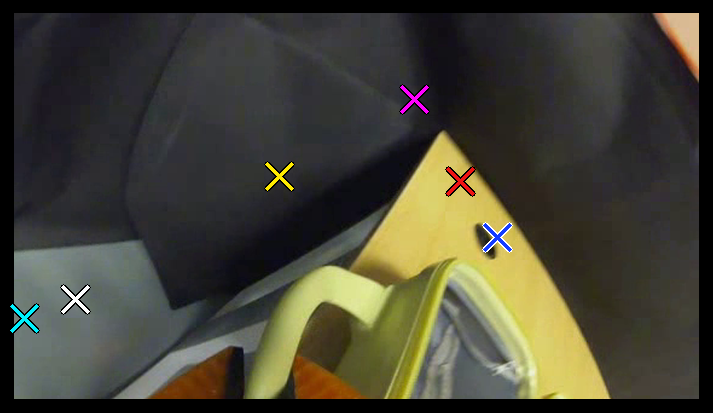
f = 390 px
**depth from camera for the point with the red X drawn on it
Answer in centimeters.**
57.6cm.

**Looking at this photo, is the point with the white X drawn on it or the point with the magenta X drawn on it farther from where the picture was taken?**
The point with the white X drawn on it.

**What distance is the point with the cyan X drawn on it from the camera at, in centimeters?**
58.1cm.

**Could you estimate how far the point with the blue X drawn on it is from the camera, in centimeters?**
58.3cm.

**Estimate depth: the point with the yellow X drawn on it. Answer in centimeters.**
65.8cm.

